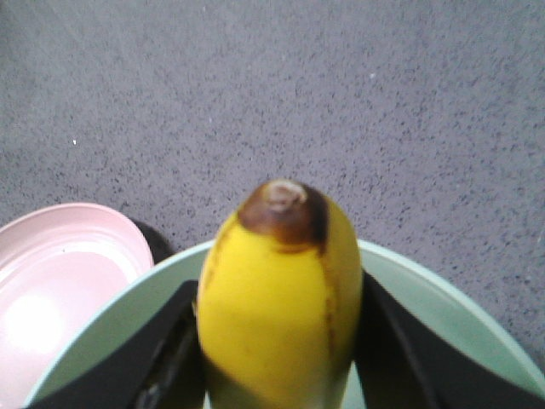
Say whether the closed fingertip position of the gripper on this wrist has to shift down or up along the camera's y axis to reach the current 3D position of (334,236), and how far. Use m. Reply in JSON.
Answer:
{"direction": "up", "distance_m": 0.024}

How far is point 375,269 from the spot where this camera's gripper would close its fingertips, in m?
0.066

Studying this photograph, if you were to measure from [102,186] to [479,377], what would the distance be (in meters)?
0.361

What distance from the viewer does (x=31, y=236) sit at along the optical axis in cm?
34.1

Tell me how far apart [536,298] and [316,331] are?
20.7cm

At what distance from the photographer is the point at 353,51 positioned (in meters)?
0.395

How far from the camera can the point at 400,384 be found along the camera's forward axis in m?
0.076

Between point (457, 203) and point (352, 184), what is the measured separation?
71 mm

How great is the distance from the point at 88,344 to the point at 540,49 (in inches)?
14.79

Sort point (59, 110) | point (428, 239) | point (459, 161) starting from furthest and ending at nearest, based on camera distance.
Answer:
point (59, 110) > point (459, 161) > point (428, 239)

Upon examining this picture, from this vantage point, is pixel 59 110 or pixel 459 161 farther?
pixel 59 110

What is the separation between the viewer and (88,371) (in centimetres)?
7.3

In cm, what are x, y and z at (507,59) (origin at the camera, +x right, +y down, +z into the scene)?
(19.0, -10.8, 33.8)

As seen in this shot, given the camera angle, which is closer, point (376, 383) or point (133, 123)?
point (376, 383)

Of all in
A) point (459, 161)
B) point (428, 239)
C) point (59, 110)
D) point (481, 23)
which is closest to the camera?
point (428, 239)

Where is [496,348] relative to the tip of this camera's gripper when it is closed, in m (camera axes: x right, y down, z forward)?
(0.071, 0.019, 0.022)

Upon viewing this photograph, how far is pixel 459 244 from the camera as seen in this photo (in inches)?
10.23

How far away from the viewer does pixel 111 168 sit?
15.27 inches

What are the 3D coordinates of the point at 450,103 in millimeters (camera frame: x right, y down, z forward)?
(140, -71, 328)

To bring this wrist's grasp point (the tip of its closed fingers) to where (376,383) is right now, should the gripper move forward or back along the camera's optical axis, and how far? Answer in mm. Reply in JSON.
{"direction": "back", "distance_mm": 24}

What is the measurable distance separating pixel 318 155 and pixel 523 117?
0.483 feet

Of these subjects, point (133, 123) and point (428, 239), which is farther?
point (133, 123)

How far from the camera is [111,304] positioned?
184 mm

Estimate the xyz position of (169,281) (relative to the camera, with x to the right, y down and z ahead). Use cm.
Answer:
(-4.6, 3.9, 19.1)

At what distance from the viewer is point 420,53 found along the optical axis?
1.212 ft

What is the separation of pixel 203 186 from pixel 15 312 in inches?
6.62

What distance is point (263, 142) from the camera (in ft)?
1.169
